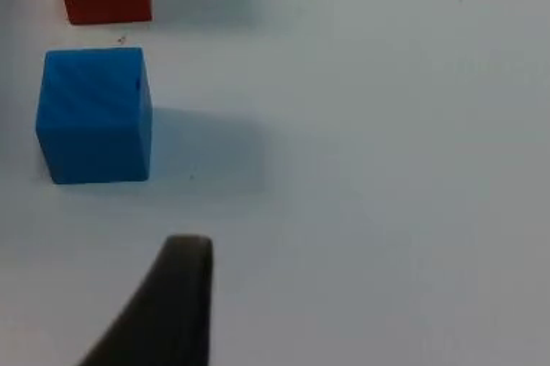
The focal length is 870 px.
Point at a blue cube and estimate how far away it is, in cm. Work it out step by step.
Position in the image: (95, 103)
Edge pixels: (91, 49), (96, 181)
Size in the image = √((96 − 91)² + (181 − 49)²) = 132 px
Real size ≈ 6.7 cm
Depth = focal length × real size / size in the image = 870 × 6.7 / 132 = 44.2 cm
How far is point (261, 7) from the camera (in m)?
0.535
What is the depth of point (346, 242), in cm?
42.8
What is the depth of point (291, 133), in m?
0.472
